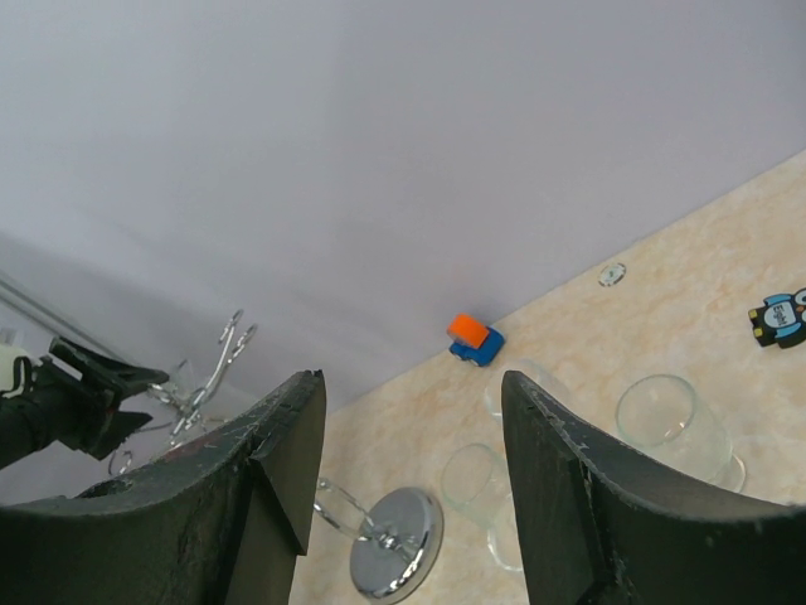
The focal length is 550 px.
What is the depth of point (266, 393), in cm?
105.7
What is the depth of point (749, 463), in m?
0.466
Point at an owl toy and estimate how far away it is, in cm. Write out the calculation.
Position in the image: (795, 315)
Edges: (787, 294), (803, 341)
Apparent size = √((803 - 787)² + (341 - 294)²) = 50 px
Actual size ≈ 4.8 cm
Distance = focal length × actual size / apparent size = 550 × 4.8 / 50 = 52.8 cm
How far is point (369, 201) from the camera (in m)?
0.769
